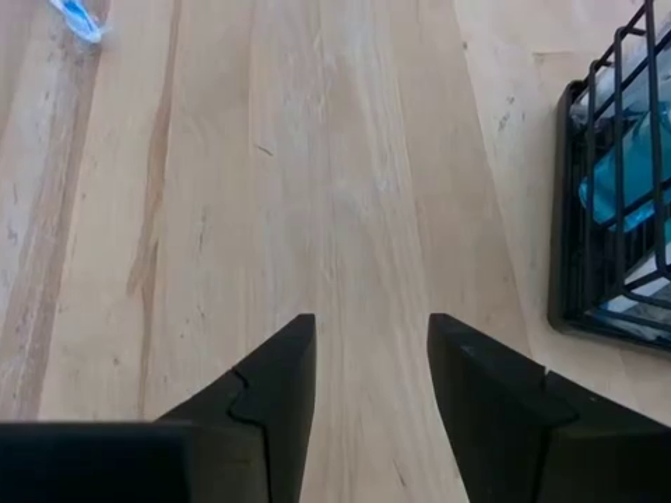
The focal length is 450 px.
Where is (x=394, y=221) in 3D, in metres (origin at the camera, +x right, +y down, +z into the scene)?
(0.032, -0.016, 0.248)

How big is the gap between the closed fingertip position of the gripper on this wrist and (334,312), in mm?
118

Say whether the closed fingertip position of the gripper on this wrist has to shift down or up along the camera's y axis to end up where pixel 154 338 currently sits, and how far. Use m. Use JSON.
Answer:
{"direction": "down", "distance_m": 0.023}

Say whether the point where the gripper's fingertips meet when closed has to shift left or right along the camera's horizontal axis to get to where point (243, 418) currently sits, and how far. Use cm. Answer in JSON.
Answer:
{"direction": "left", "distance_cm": 2.1}

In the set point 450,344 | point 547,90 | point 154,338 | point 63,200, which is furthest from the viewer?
point 547,90

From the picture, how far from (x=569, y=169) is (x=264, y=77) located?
0.188 meters

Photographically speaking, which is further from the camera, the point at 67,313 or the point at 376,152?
the point at 376,152

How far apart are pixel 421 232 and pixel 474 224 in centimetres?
3.1

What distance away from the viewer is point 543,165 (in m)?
0.268

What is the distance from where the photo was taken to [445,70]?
29.1 centimetres

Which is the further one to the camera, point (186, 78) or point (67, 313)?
point (186, 78)

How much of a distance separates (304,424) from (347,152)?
0.199 meters

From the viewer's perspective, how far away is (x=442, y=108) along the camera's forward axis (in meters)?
0.279

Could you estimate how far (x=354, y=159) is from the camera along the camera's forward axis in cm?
26.1

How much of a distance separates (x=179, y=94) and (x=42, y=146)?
0.083 m

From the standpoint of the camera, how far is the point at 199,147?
258mm

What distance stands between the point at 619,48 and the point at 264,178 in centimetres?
19.6

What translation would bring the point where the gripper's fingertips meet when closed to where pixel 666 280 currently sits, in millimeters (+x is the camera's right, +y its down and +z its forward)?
(115, -8, 60)

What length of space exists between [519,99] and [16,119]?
30.4cm

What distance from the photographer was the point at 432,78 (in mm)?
288

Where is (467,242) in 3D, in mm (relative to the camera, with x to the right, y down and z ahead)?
(71, -5, 245)

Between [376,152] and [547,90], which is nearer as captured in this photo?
[376,152]

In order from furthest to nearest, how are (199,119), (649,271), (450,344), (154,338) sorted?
(199,119) > (154,338) > (649,271) > (450,344)

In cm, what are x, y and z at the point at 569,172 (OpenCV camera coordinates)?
(13.1, -4.4, 25.4)

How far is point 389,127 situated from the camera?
271 mm

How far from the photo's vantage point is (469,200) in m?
0.255

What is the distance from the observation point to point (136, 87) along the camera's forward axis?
10.69 inches
